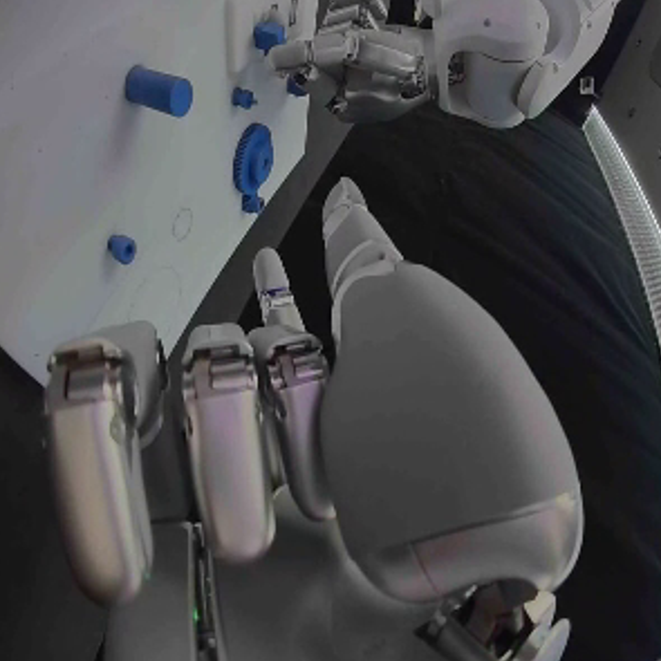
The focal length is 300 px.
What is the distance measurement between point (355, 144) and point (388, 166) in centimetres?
15.9

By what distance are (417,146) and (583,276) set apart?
0.869 metres

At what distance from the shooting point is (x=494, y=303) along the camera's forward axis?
855 millimetres

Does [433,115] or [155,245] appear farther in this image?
[433,115]

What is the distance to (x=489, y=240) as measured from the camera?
97.1 centimetres

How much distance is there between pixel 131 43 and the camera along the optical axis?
10.2cm

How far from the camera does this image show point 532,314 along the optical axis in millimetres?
860

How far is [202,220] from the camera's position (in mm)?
241

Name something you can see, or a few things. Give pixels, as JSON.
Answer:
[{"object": "board", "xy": [10, 119]}]

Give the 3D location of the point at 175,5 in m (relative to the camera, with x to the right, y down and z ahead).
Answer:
(-0.091, -0.141, 0.116)

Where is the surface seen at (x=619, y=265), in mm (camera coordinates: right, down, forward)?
(1507, -239, 1095)

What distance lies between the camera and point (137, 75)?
0.108 m

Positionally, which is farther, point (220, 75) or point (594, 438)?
point (594, 438)

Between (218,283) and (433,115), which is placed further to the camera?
(433,115)

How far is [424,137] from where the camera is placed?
1.213 meters

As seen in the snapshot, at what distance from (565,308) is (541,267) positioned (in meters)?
0.158

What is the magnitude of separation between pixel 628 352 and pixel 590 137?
2335mm

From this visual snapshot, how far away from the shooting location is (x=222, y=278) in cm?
32.0
